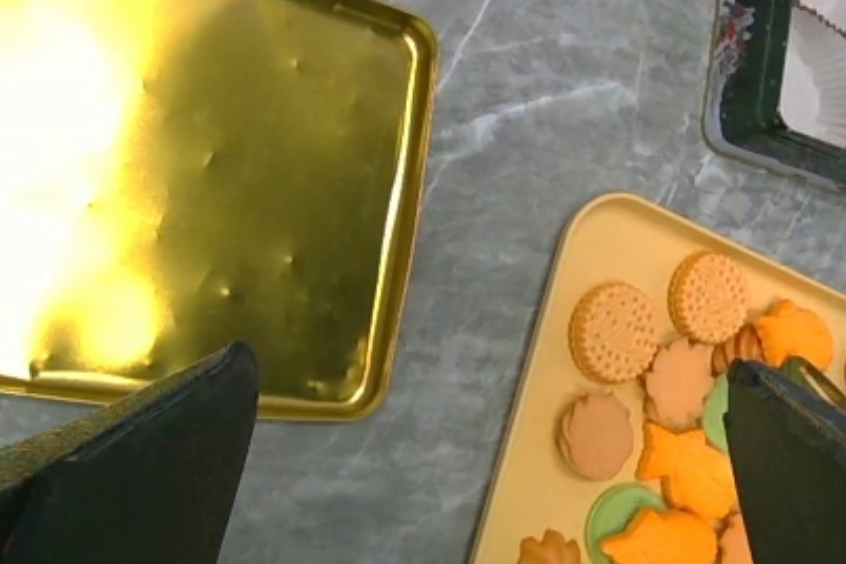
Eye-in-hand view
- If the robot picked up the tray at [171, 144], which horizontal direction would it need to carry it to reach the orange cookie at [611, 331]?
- right
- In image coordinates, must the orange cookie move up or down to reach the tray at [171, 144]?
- up
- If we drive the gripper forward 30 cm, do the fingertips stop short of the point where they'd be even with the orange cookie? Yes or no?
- no
